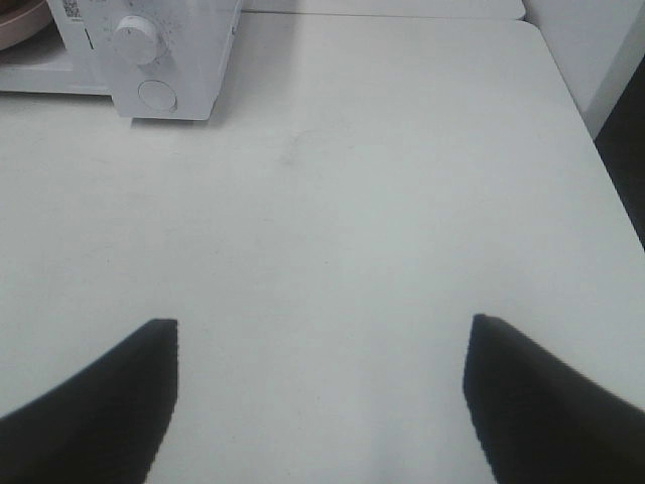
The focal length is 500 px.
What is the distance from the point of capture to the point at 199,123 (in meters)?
0.536

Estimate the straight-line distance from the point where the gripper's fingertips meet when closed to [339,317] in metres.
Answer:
0.272

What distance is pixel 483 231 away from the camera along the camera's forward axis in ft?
1.469

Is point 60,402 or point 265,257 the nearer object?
point 60,402

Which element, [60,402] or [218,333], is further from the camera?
[218,333]

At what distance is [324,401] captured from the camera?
34.6cm

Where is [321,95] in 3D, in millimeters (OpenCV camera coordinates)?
(0, -145, 573)

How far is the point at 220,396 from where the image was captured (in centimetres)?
34.8

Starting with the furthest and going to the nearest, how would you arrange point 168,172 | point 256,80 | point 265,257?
point 256,80 > point 168,172 > point 265,257

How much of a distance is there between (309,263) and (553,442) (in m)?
0.341

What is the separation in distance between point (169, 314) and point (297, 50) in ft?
1.257

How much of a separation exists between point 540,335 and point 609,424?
0.337 meters

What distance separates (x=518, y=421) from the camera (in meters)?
0.096

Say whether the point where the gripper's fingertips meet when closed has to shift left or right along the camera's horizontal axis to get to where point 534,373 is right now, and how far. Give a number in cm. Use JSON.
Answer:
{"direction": "right", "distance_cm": 3.7}

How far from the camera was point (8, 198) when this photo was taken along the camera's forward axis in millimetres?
464

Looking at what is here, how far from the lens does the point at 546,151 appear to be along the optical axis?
0.519 metres

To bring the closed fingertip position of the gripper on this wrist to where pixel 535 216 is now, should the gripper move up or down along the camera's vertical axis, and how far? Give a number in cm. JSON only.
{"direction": "up", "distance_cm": 3.7}

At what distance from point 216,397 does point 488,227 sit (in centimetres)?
27.1

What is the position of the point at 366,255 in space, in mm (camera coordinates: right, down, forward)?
(37, 28, 427)

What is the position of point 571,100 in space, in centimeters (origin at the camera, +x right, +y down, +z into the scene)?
(28.4, -13.9, 57.9)

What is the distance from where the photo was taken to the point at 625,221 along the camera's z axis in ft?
1.513

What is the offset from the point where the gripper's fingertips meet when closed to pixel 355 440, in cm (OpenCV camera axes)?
(2.1, 11.1, 21.0)

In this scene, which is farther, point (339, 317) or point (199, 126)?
point (199, 126)

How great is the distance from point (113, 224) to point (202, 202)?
0.257 feet

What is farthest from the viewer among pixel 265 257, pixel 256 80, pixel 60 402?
pixel 256 80

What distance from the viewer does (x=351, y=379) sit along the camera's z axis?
356 mm

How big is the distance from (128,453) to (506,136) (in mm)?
514
